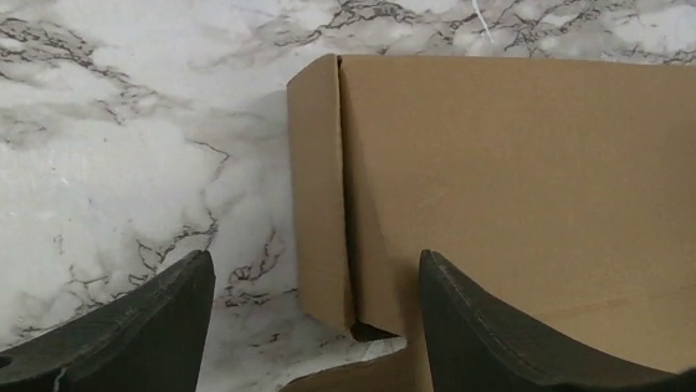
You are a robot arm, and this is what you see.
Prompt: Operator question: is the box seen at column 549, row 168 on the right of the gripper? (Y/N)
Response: Y

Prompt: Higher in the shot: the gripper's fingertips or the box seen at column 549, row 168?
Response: the box seen at column 549, row 168

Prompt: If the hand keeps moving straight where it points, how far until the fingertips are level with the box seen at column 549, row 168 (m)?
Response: 0.043 m

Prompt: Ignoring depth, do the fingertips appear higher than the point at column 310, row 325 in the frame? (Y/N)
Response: Y

